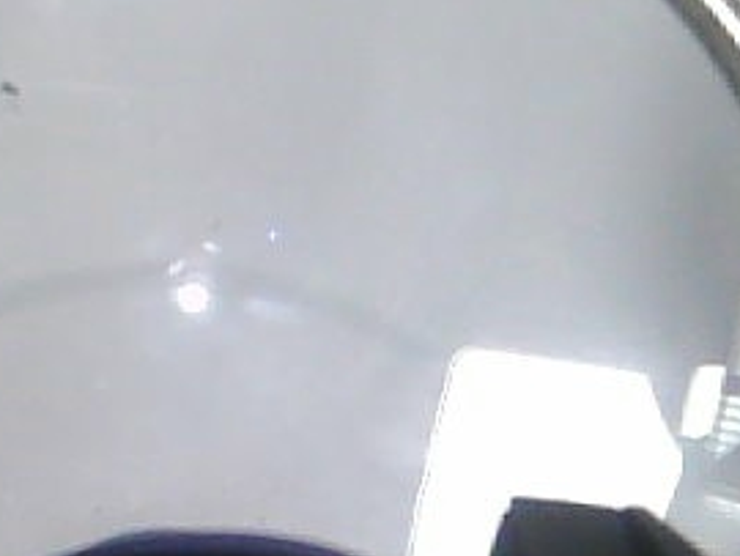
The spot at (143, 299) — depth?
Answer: Roughly 26.2 cm.
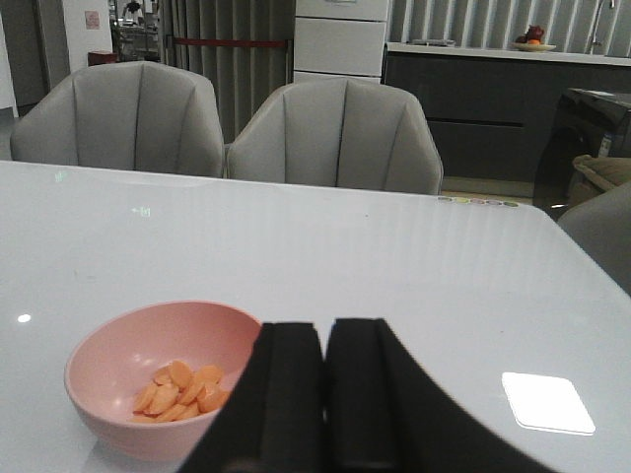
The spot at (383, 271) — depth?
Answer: Roughly 58.8 cm.
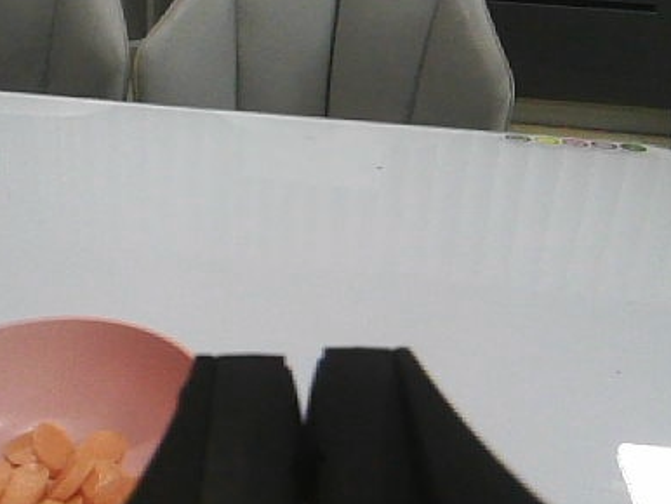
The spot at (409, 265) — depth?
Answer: Roughly 59.7 cm.
